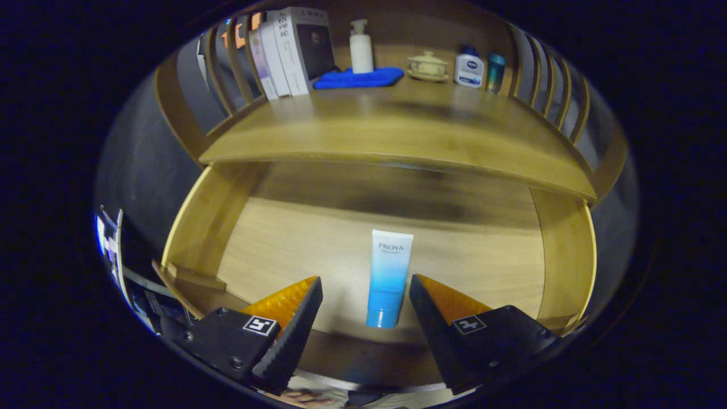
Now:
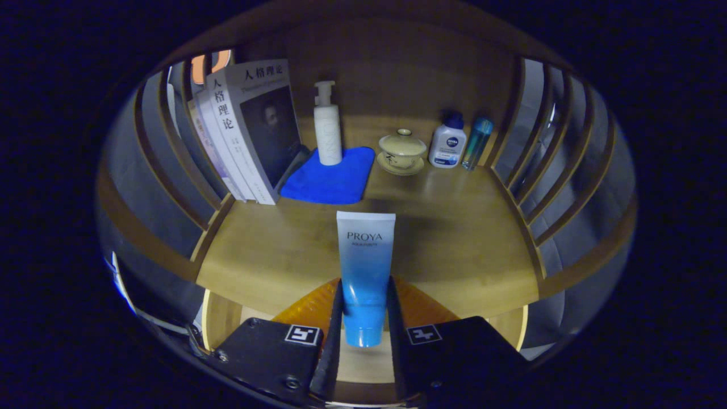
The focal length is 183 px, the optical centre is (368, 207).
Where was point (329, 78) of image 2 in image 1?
[362, 18]
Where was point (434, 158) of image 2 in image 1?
[458, 76]
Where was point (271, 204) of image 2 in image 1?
[304, 93]
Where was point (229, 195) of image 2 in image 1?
[263, 96]
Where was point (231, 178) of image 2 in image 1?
[271, 77]
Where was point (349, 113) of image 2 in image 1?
[379, 42]
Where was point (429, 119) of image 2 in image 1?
[448, 50]
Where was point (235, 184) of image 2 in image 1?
[273, 81]
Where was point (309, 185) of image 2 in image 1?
[343, 79]
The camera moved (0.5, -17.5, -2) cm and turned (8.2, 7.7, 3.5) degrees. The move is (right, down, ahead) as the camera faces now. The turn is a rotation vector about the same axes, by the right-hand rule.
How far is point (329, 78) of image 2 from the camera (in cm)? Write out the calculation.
Match in image 1: (362, 18)
Lens distortion: too large to triangulate
Depth by eye ≈ 23.1 cm
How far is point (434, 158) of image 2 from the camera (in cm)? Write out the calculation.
Match in image 1: (458, 76)
Lens distortion: too large to triangulate
Depth by eye ≈ 33.5 cm
